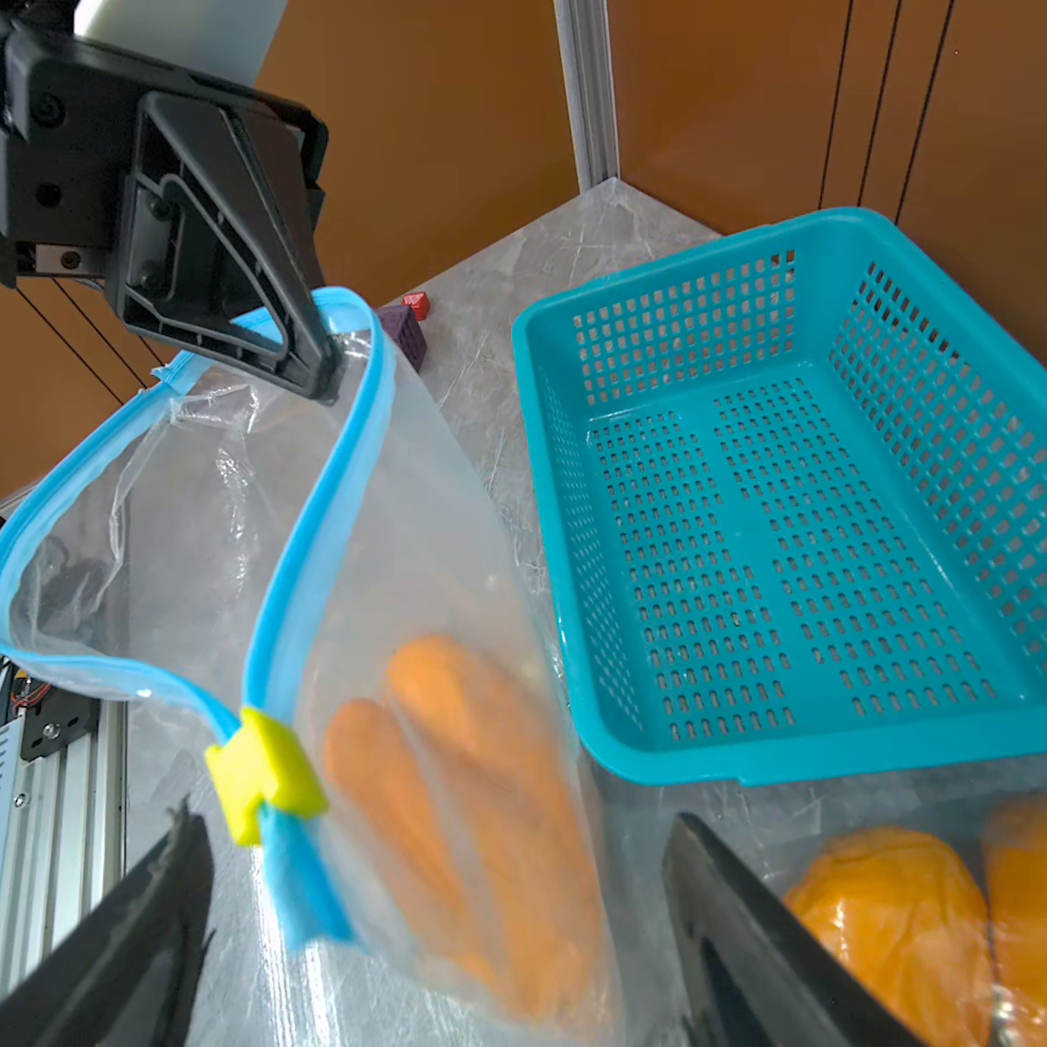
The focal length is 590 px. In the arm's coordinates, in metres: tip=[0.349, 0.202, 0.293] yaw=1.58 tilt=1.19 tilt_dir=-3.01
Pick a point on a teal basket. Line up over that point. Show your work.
Teal basket: pixel (872, 564)
Spot straight below the gripper: (596, 984)
Offset right in the image ≈ 0.203 m
Offset up in the image ≈ 0.197 m
Image right, in the arm's axes = (cos(yaw), sin(yaw)) = (cos(1.58), sin(1.58)) = (-0.009, 1.000)
Image up, in the arm's axes = (-sin(yaw), cos(yaw)) = (-1.000, -0.009)
Move = offset right × image right + offset up × image up = 0.203 × (-0.009, 1.000) + 0.197 × (-1.000, -0.009) = (-0.199, 0.201) m
Target = tip + move = (0.349, 0.202) + (-0.199, 0.201) = (0.150, 0.403) m
Distance to move = √((-0.199)² + 0.201²) = 0.283 m
Lined up already (within 0.02 m)? 0.283 ≥ 0.02, so no
